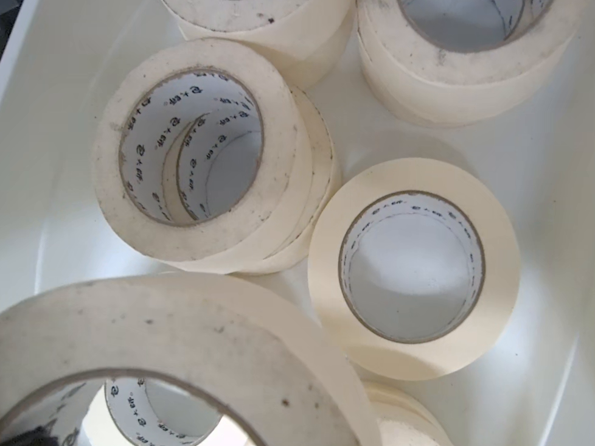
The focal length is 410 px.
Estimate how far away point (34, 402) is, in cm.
8.7
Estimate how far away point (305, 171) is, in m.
0.224
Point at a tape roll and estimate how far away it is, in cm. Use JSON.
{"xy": [415, 248], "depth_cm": 26.3}
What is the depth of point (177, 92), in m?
0.231
